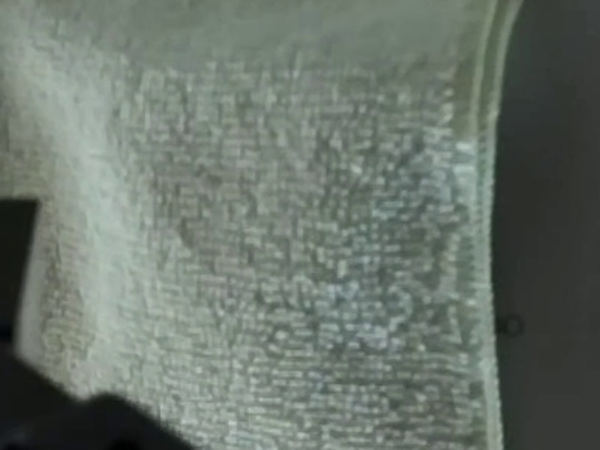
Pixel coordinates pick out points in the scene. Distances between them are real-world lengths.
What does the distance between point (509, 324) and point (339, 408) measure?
0.037 meters

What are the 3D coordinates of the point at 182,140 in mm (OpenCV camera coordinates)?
(-23, -16, 209)

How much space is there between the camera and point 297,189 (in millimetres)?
199

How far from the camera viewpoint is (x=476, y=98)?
0.613ft

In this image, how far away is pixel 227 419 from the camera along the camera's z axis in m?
0.215

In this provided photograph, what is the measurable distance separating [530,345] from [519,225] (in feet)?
0.073

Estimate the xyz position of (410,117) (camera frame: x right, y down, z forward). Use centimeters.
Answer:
(1.8, -1.8, 19.0)

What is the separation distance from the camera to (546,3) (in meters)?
0.213

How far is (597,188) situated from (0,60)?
0.403ft

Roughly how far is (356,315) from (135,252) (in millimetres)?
46

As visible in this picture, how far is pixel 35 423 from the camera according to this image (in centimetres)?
9.6

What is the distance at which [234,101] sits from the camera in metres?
0.204

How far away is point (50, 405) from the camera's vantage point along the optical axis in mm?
99

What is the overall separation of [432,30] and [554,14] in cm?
3.3

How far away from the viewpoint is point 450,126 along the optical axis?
7.40 inches

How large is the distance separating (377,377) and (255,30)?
0.066m

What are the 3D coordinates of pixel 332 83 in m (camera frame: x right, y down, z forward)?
(0.005, -0.025, 0.195)

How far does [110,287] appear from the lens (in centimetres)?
22.2
